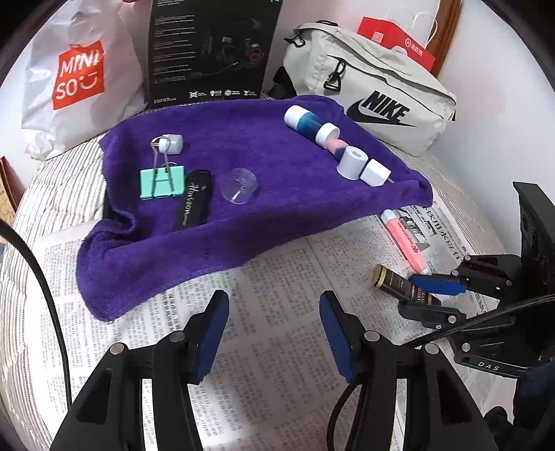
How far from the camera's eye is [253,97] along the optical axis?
13.38 inches

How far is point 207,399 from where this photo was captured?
96mm

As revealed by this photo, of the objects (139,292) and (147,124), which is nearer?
(139,292)

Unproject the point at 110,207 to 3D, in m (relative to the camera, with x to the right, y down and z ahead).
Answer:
(-0.123, -0.025, 0.124)

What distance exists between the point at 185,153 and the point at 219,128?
6.7cm

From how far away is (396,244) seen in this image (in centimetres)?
19.9

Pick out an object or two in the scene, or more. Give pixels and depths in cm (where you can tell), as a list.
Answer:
- black case [194, 200]: 16.0 cm
- purple towel [278, 215]: 14.1 cm
- grey Nike bag [375, 90]: 27.4 cm
- Miniso bag [80, 80]
- clear cap [239, 186]
- green binder clip [161, 182]: 16.4 cm

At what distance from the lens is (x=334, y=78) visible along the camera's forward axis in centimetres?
27.0

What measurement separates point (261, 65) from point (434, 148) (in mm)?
519

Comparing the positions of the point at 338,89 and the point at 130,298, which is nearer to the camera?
the point at 130,298

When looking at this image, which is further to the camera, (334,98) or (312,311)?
(334,98)

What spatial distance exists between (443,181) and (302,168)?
0.361m

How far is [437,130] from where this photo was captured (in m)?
0.302

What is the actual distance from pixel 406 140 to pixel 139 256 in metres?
0.465

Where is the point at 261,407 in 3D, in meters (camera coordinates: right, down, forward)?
(-0.008, 0.099, 0.099)

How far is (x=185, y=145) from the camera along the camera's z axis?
21.7 centimetres

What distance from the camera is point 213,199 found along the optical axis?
0.587ft

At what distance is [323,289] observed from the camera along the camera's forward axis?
0.513 ft
